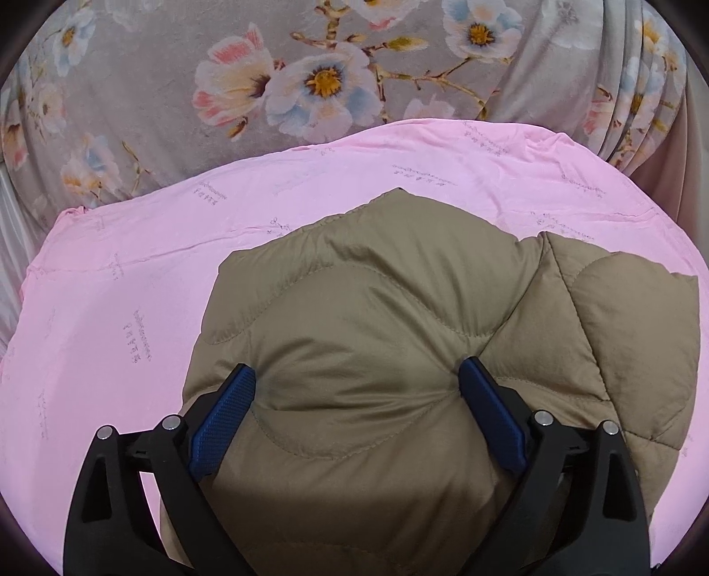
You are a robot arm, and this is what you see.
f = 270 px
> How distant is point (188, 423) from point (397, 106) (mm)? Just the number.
560
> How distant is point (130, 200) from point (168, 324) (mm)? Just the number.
511
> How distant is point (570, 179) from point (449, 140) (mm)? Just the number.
249
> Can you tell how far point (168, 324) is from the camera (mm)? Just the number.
241
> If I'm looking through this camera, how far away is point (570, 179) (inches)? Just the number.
14.2
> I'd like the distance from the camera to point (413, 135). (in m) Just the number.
0.447
